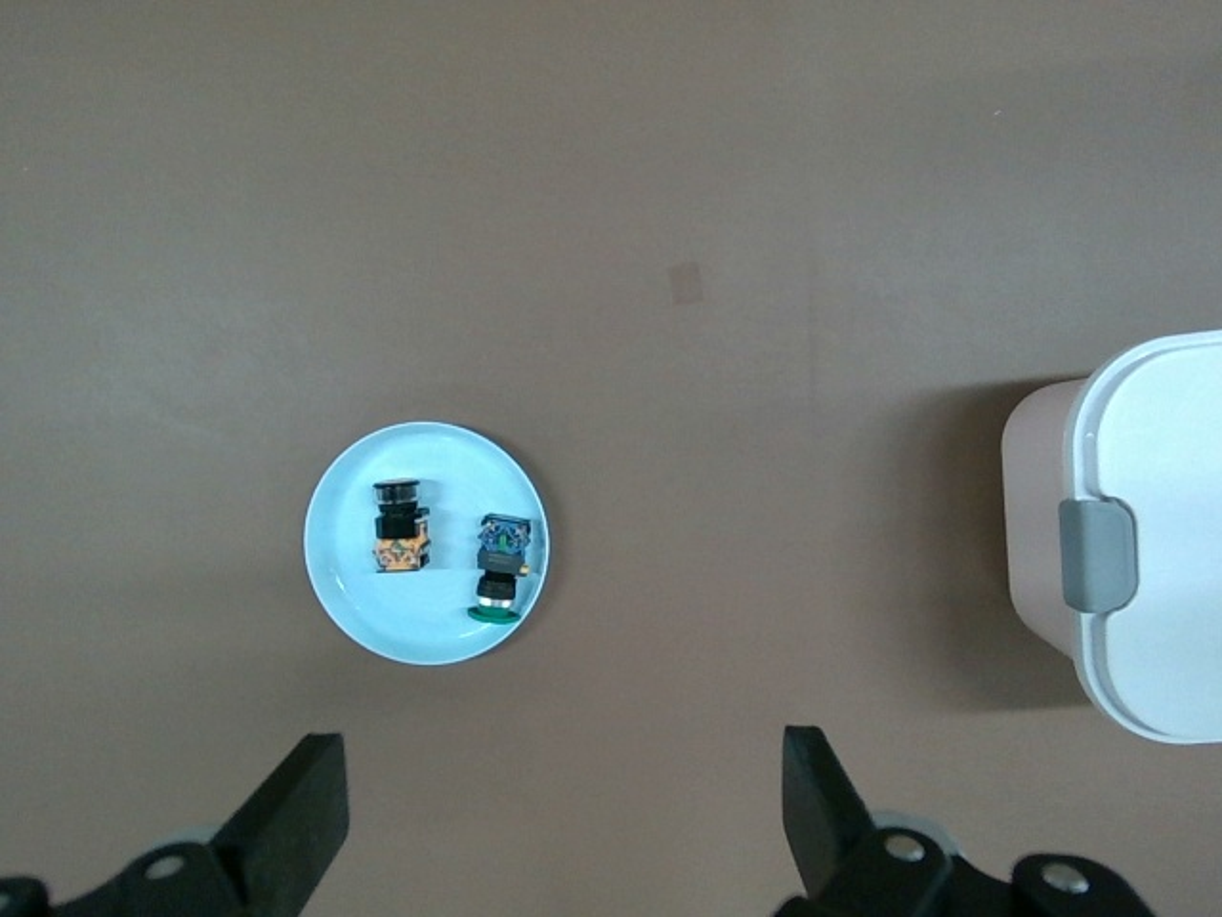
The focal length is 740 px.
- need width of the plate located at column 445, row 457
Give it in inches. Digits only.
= 7.3
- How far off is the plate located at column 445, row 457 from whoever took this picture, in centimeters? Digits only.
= 56.5
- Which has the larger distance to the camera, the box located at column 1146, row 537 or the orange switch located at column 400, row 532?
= orange switch
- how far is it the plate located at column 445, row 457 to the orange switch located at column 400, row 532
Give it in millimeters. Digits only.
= 66
